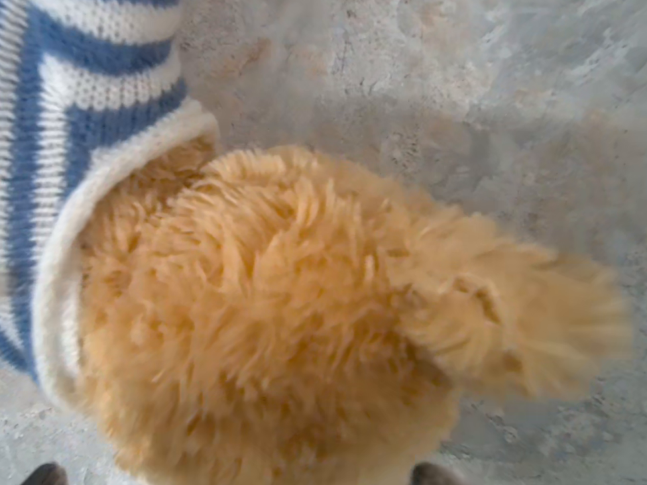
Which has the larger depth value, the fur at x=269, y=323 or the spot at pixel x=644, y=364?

the spot at pixel x=644, y=364

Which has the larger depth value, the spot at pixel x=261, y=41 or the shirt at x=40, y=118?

the spot at pixel x=261, y=41

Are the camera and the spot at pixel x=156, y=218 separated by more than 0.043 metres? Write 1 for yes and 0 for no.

1

